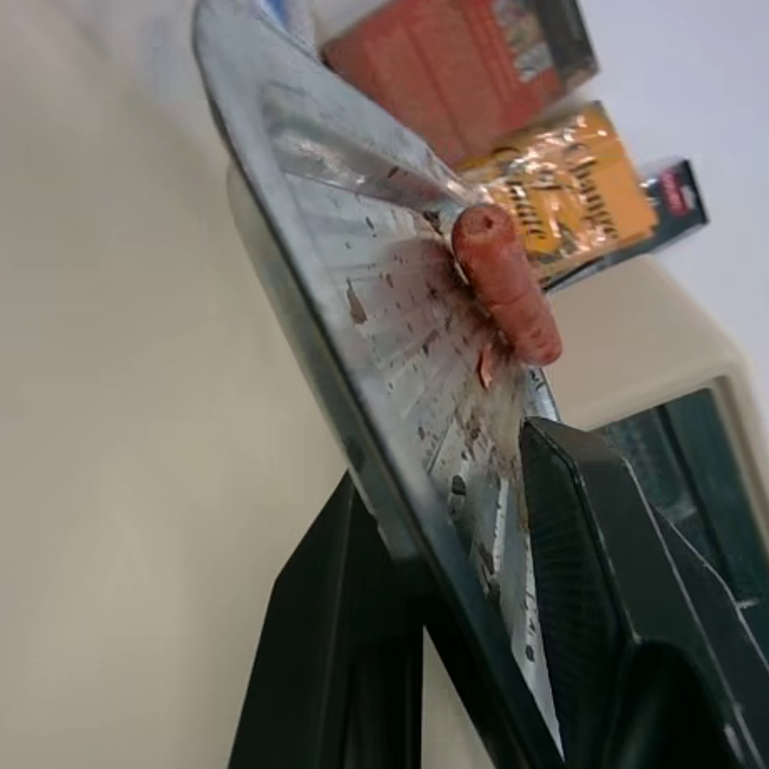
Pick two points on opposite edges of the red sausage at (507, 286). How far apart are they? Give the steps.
Actual size ≈ 1.3 cm
Edges: (478, 299), (532, 276)
Size in the image = √((532 − 478)² + (299 − 276)²) = 59 px
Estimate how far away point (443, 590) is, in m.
0.07
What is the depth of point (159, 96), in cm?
25.0
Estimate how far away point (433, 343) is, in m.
0.11
